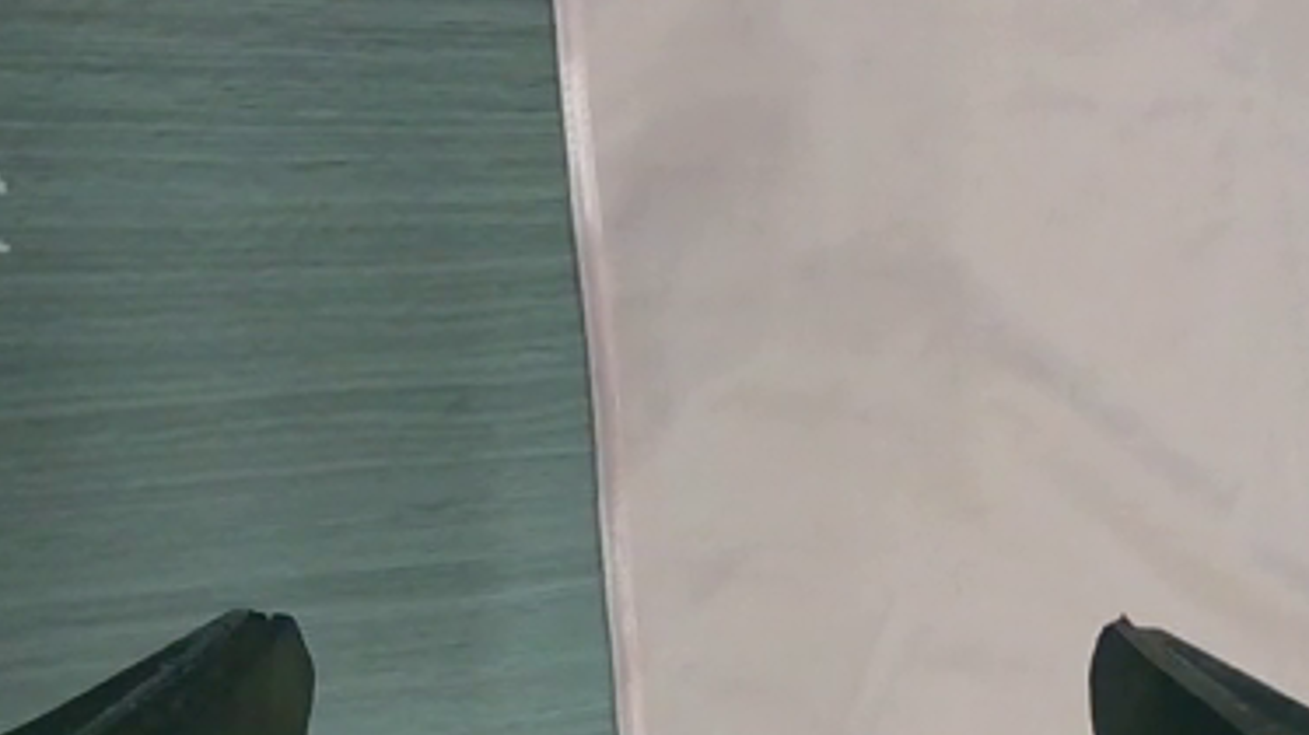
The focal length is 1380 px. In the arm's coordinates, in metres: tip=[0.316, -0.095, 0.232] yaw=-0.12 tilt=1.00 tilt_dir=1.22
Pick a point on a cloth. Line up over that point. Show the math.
Cloth: at (1149, 96)
Where the gripper would land: (410, 617)
Error right in the picture ≈ 0.228 m
Error up in the picture ≈ 0.166 m
Picture right, in the arm's axes = (cos(yaw), sin(yaw)) = (cos(-0.12), sin(-0.12)) = (0.993, -0.120)
Picture up, in the arm's axes = (-sin(yaw), cos(yaw)) = (0.120, 0.993)
Move = error right * picture right + error up * picture up = 0.228 * (0.993, -0.120) + 0.166 * (0.120, 0.993) = (0.246, 0.137) m
Goal = tip + move = (0.316, -0.095) + (0.246, 0.137) = (0.562, 0.042) m
Length of the move = sqrt(0.246^2 + 0.137^2) = 0.282 m
Lined up already (within 0.02 m)? 0.282 >= 0.02, so no
